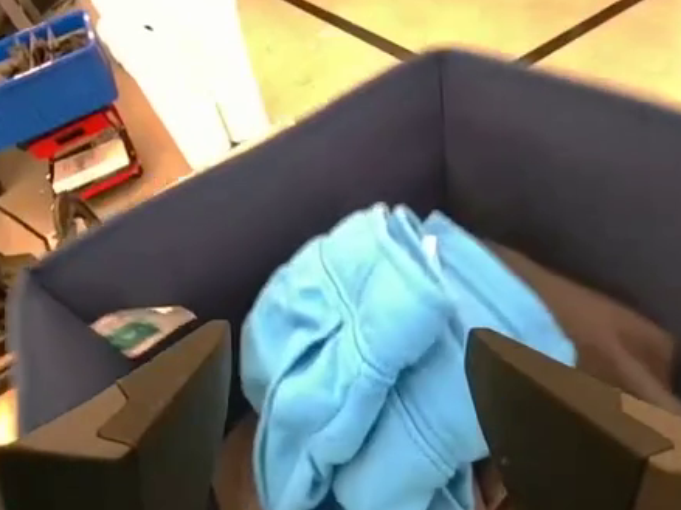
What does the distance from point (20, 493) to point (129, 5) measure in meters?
1.594

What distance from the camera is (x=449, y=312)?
172mm

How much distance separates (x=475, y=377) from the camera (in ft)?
0.338

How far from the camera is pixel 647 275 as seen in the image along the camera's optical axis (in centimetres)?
24.2

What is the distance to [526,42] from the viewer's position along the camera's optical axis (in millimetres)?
1977

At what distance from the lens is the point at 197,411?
0.259 ft

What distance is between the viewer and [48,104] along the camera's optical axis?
5.299 feet

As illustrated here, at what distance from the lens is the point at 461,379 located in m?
0.176

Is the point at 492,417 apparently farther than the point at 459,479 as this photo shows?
No

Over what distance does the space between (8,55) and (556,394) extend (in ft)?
6.881

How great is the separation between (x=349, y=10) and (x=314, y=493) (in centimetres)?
264.6

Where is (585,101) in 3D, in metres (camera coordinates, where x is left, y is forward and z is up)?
(-0.106, 0.226, 0.067)

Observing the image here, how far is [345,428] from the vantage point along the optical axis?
0.172 meters

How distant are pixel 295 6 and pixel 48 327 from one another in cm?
278.7

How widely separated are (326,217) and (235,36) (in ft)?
4.992

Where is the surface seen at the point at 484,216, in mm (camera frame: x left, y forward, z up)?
(-86, 307, 23)

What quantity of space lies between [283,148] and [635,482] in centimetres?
22.4

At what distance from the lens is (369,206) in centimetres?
29.9

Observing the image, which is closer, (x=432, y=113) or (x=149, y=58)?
(x=432, y=113)

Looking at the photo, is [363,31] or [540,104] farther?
[363,31]

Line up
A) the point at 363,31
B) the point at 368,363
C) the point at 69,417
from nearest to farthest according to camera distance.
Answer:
the point at 69,417
the point at 368,363
the point at 363,31

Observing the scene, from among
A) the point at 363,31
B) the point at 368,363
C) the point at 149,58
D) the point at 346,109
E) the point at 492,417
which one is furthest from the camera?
the point at 363,31

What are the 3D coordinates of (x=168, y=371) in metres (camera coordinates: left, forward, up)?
(0.027, 0.077, -0.018)
